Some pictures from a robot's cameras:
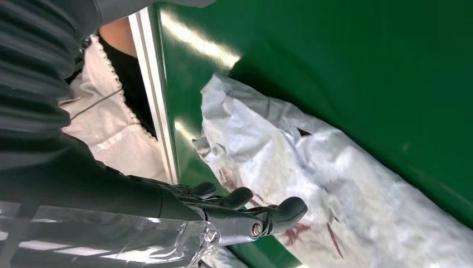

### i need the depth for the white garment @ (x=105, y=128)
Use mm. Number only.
765

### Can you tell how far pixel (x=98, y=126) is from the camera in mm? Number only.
750

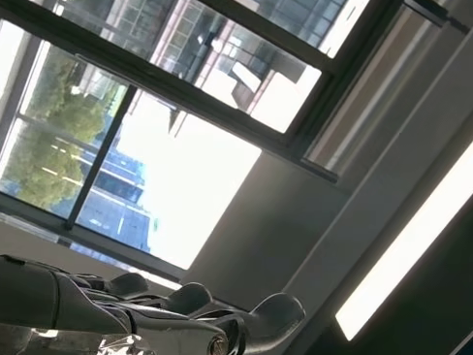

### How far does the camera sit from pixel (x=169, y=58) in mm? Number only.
2975

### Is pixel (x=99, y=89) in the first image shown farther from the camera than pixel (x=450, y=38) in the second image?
no

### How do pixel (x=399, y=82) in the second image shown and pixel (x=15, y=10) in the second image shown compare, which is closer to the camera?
pixel (x=15, y=10) in the second image shown

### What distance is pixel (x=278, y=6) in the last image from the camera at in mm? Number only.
2884

